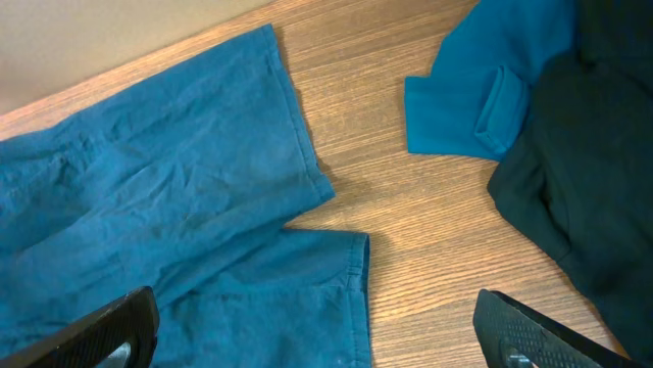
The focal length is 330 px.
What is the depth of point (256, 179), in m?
0.335
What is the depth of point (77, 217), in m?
0.367
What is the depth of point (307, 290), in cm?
28.1
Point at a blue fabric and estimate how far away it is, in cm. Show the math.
Location: (465, 102)
Edges: (442, 46), (529, 99)
Size in pixels = √((529 - 442)² + (99 - 46)²) = 102 px
True size ≈ 9.6 cm
Distance = focal length × true size / size in pixels = 330 × 9.6 / 102 = 31.1 cm
